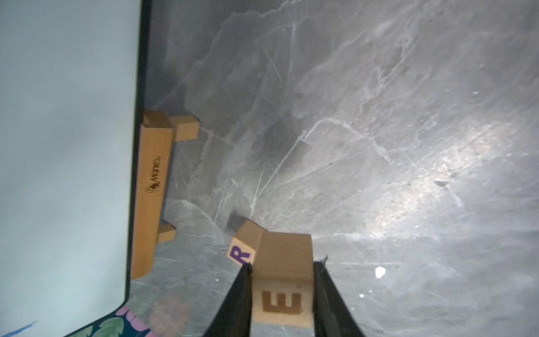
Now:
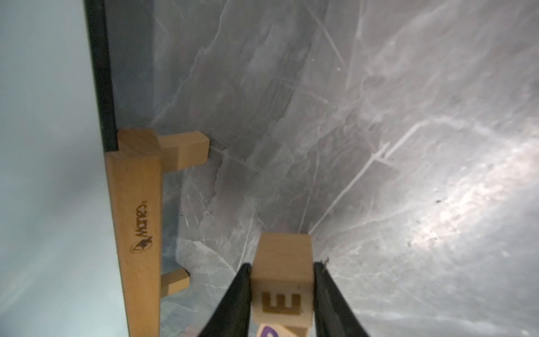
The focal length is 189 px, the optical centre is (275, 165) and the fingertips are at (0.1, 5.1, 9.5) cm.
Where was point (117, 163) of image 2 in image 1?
[147, 130]
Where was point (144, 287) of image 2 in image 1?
[148, 221]
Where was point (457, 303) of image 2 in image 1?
[342, 223]
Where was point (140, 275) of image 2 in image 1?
[148, 210]
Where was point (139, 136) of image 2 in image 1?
[157, 115]
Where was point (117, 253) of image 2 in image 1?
[130, 194]
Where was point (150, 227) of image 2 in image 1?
[159, 175]
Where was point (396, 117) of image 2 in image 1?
[309, 116]
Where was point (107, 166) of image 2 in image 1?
[138, 130]
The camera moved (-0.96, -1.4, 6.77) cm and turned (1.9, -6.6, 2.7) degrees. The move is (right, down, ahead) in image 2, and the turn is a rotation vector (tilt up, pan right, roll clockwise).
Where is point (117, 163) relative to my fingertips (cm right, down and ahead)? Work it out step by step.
In image 1: (147, 130)
Lens distortion: small
Corrected for the turn = (147, 130) rotated by (-1.9, 6.6, -2.7) degrees = (176, 144)
Shift in x = 176 - 117 = 59 px
Pixels from centre = 176 - 275 = -99 px
Depth = (focal length * move right - pixels from centre * move ahead) / shift = (189 * (-0.96) - (-99) * 6.77) / 59 = (-181.44 - (-670.23)) / 59 = 488.79 / 59 = 8.3 cm
Right of the camera = (x - centre x) * depth / focal length = (117 - 275) * 8.3 / 189 = -6.9 cm
Down from the camera = (y - centre y) * depth / focal length = (163 - 165) * 8.3 / 189 = -0.1 cm
From the fingertips = (right, down, depth) - fingertips = (-6.9, -0.1, 8.3) - (0.1, 5.1, 9.5) = (-7.0, -5.2, -1.2) cm
Between the fingers? no
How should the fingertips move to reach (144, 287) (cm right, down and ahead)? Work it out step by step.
In image 1: (148, 221)
Lens distortion: small
Corrected for the turn = (148, 221) rotated by (-1.9, 6.6, -2.7) degrees = (179, 229)
Shift in y = 229 - 287 = -58 px
Pixels from centre = 229 - 165 = 64 px
Depth = (focal length * move down - pixels from centre * move ahead) / shift = (189 * (-1.4) - 64 * 6.77) / (-58) = (-264.6 - 433.28) / (-58) = -697.88 / (-58) = 12.0 cm
Right of the camera: about -8.3 cm
Down from the camera: about 7.3 cm
From the fingertips = (right, down, depth) - fingertips = (-8.3, 7.3, 12.0) - (0.1, 5.1, 9.5) = (-8.4, 2.2, 2.5) cm
Between the fingers? no
